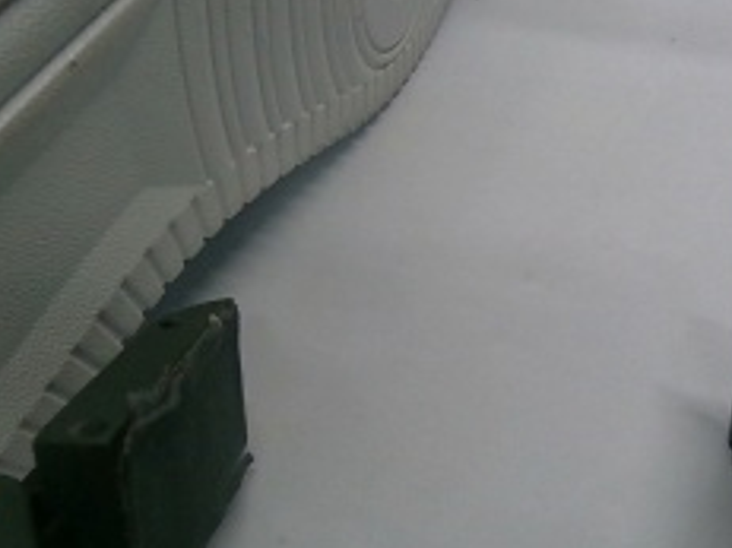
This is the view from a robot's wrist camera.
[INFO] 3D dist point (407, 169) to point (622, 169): 4.6 cm
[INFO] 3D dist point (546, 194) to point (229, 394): 8.2 cm
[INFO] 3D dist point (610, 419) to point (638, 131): 7.4 cm
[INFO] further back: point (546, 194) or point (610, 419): Point (546, 194)
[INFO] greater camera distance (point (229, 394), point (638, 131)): Point (638, 131)
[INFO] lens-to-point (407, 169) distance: 15.0 cm
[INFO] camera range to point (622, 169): 14.4 cm
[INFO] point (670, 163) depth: 14.5 cm
